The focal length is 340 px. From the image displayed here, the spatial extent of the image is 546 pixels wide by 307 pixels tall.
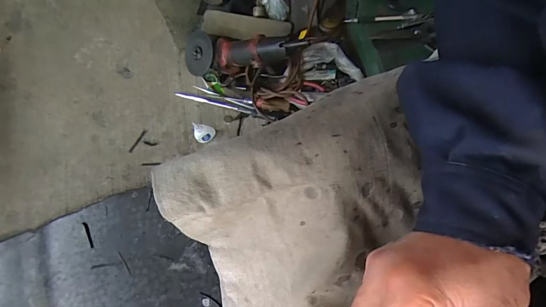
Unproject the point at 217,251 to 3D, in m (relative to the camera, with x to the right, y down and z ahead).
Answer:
(-0.056, 0.099, 0.347)

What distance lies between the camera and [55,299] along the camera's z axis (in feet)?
2.18

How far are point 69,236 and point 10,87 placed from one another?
0.36 meters

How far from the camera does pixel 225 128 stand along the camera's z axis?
727 millimetres

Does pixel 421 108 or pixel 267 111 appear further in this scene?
pixel 267 111

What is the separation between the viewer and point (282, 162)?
27.7cm

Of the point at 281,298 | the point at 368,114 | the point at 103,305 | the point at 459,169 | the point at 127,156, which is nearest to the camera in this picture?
the point at 459,169

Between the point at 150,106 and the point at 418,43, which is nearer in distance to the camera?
the point at 418,43

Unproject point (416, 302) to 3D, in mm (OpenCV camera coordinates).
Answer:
(78, 81, 187)

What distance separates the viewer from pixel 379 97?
0.31m

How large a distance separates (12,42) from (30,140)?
23.0 cm

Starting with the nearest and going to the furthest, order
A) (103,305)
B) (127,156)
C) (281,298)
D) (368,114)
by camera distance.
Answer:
(368,114) < (281,298) < (103,305) < (127,156)

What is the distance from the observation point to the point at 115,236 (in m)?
0.70

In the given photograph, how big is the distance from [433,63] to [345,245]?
0.514 ft

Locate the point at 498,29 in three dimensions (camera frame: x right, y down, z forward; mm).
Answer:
(151, -83, 230)

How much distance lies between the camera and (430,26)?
1.814ft

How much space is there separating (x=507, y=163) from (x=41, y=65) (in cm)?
86.3

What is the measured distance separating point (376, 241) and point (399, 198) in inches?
1.80

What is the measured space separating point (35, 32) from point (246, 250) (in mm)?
756

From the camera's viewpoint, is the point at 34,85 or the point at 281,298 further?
the point at 34,85

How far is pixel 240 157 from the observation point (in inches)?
11.10

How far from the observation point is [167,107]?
0.74 meters

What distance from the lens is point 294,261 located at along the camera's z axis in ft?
1.07
